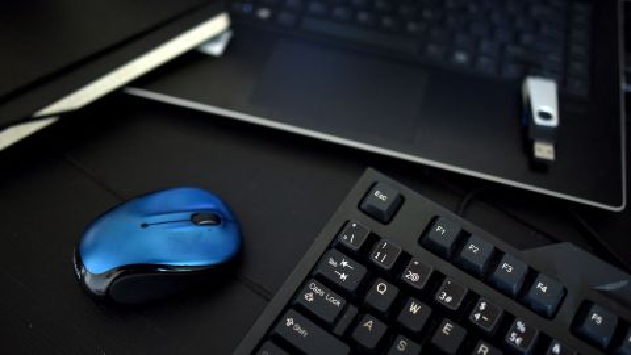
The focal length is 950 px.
In terms of distance to the camera, which is greater: the blue computer mouse seen at [157, 245] or the usb flash drive seen at [540, 118]?
a) the blue computer mouse b) the usb flash drive
b
width of the usb flash drive seen at [540, 118]?
a) 2.2 centimeters b) 4.5 centimeters c) 1.0 centimeters d) 0.5 centimeters
a
How long do you think the blue computer mouse seen at [157, 245] is?
a) 5.9 centimeters b) 8.9 centimeters c) 13.5 centimeters d) 20.3 centimeters
b
How wide does the blue computer mouse seen at [157, 245] measure?
a) 5.3 centimeters b) 11.0 centimeters
a
I want to know how far the keyboard key seen at [341, 270] is from the usb flash drive seen at [540, 118].
a) 9.3 centimeters b) 17.5 centimeters
b
